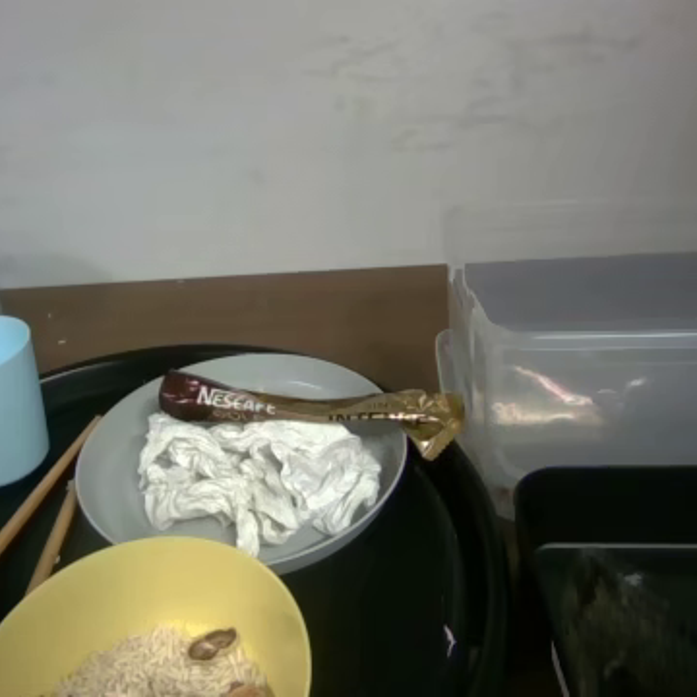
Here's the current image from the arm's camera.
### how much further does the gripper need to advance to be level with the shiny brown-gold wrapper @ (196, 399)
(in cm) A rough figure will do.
25 cm.

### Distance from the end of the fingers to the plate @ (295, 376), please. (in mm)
333 mm.

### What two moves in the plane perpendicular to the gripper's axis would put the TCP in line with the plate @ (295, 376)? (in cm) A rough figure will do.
Right: 2 cm, down: 12 cm.

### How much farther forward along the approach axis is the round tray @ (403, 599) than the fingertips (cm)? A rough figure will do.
14 cm.

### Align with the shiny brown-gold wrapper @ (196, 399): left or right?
Left.

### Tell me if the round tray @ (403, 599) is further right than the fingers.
Yes.

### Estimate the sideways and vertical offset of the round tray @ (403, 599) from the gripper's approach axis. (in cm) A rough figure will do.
Right: 6 cm, down: 15 cm.

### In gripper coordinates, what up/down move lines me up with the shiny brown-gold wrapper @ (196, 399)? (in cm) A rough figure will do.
Down: 11 cm.

